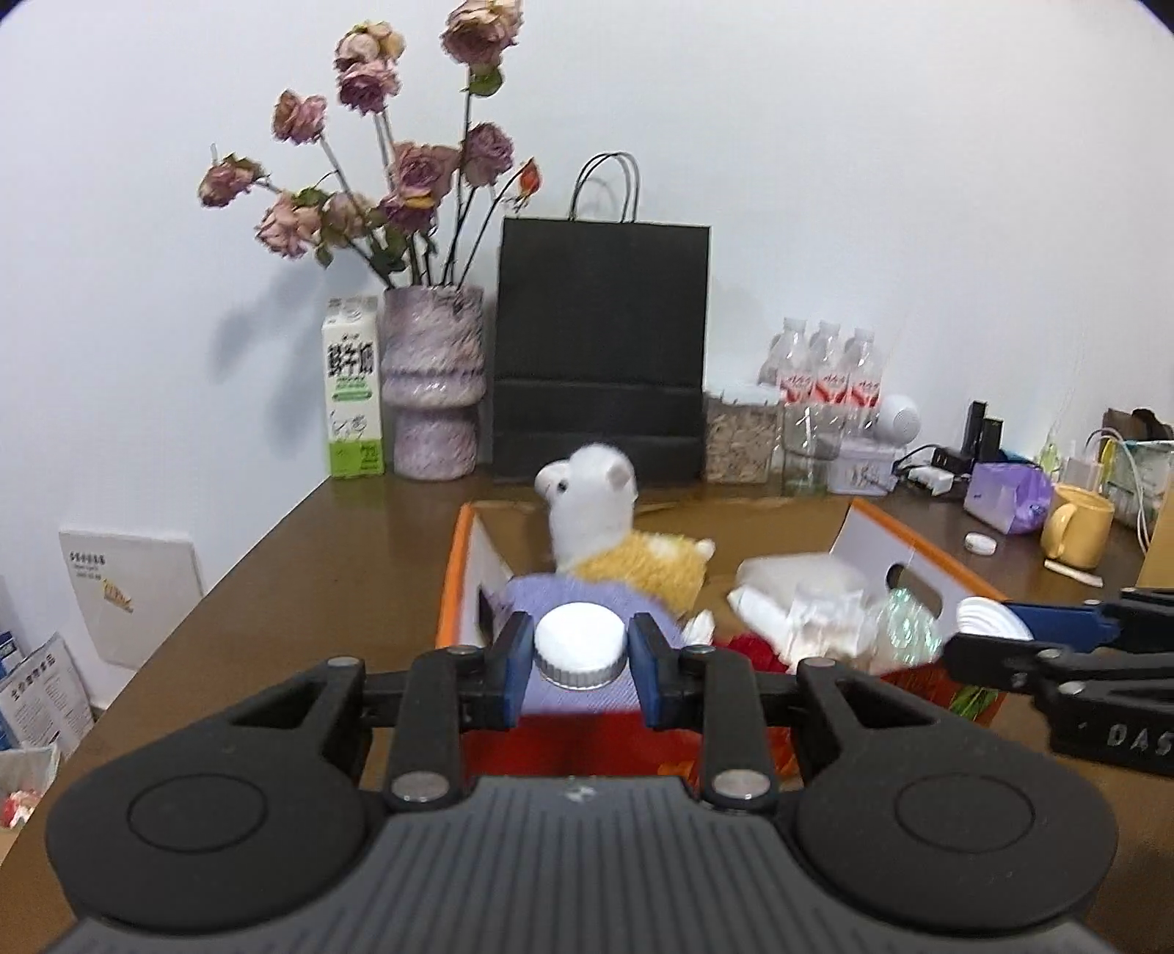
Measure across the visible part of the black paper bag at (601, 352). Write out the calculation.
Real size ≈ 25.6 cm
Edges: (492, 349), (704, 356)
Size in the image = √((704 − 492)² + (356 − 349)²) = 212 px
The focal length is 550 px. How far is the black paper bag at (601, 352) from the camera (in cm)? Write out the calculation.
Distance from the camera = focal length × real size ÷ size in the image = 550 × 25.6 ÷ 212 = 66.4 cm
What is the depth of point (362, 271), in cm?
69.2
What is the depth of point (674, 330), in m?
0.635
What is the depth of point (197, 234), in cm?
64.1
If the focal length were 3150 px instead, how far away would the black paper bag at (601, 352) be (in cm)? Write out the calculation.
Distance from the camera = focal length × real size ÷ size in the image = 3150 × 25.6 ÷ 212 = 380.4 cm
